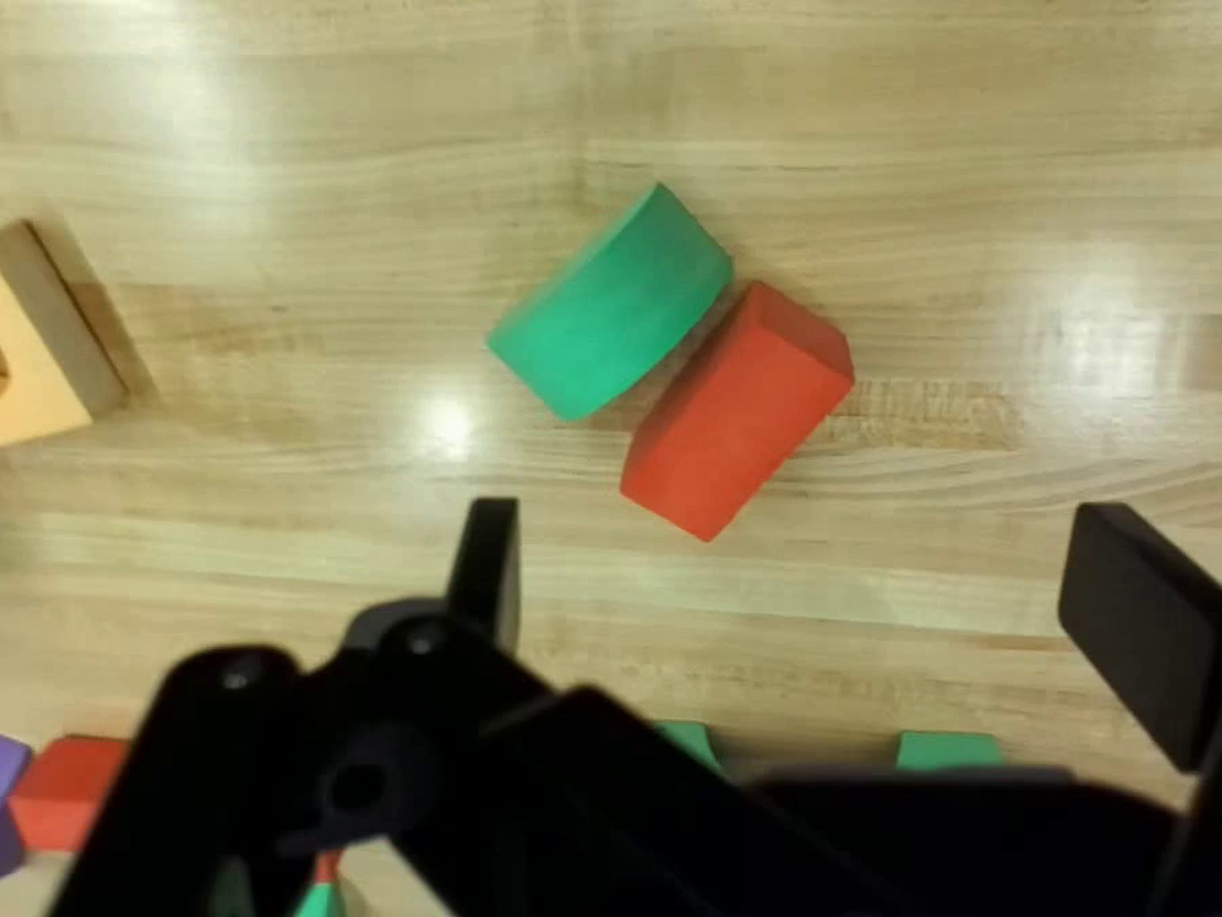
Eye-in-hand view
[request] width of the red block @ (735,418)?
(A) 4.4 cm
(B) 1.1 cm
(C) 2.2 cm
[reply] A
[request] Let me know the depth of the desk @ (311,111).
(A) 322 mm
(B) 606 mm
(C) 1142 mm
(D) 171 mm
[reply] A
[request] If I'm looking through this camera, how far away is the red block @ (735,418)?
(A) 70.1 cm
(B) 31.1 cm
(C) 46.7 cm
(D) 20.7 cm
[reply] B
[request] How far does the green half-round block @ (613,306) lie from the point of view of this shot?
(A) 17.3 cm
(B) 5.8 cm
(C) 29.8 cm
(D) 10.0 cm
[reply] C
